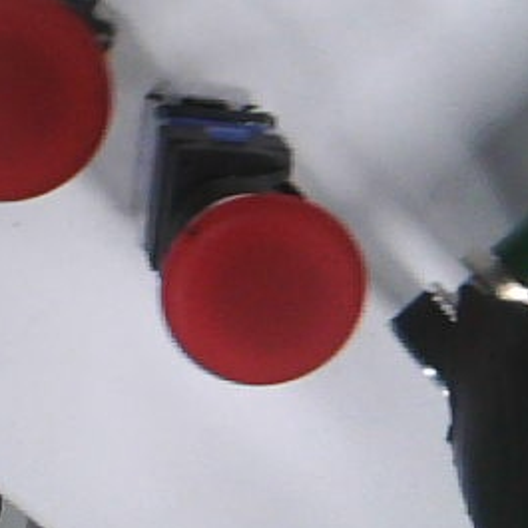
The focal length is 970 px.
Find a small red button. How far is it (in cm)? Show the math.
Position in the image: (265, 273)
Endpoints: (192, 358), (333, 217)
Size in the image = sqrt((333 - 192)**2 + (358 - 217)**2) = 199 px
True size ~ 3.7 cm
Distance = focal length * true size / size in the image = 970 * 3.7 / 199 = 18.0 cm
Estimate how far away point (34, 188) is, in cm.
16.8
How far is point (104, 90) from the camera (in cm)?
16.4
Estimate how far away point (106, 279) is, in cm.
25.6
